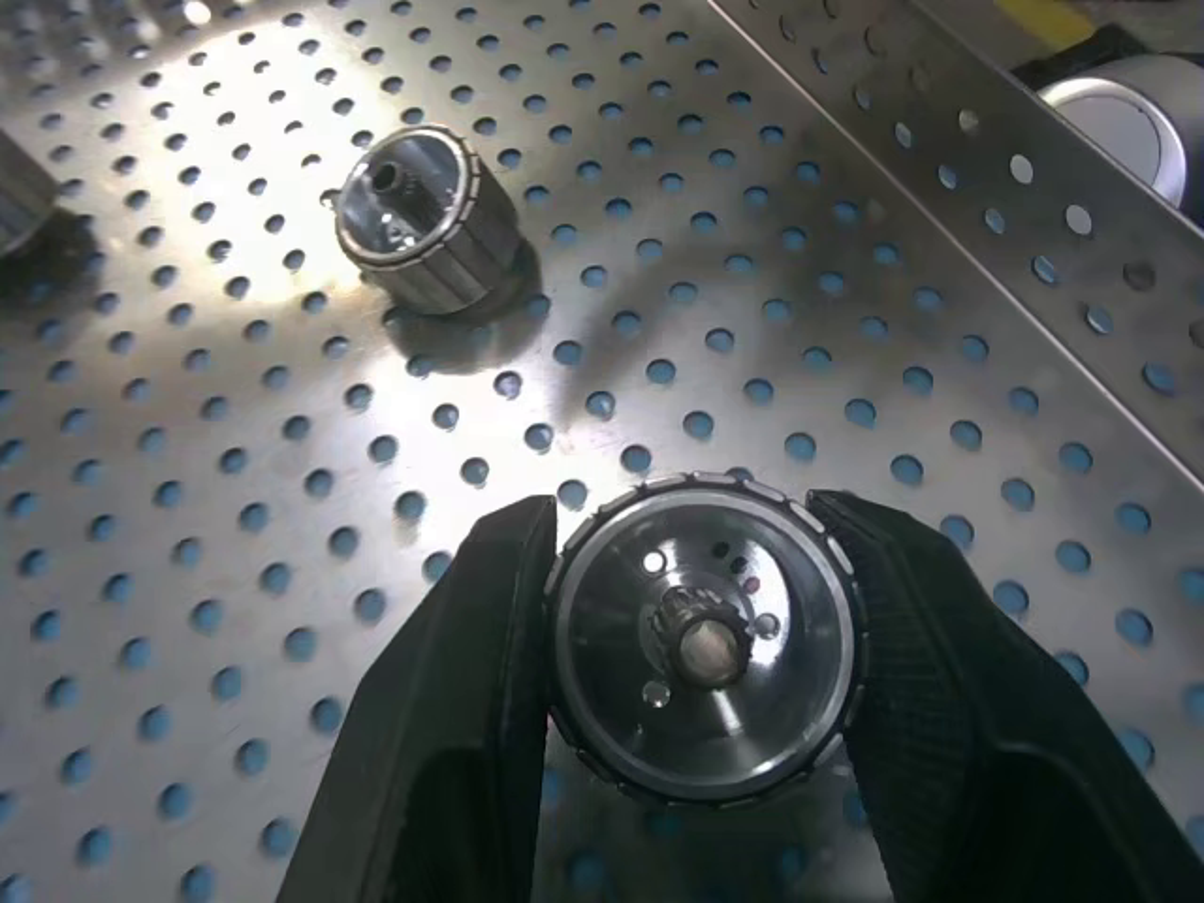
Verify: width of the metal roller > 0.6 inches?
Yep
Could you estimate how far the metal roller is from the camera in inches?
Approximately 3.5 inches.
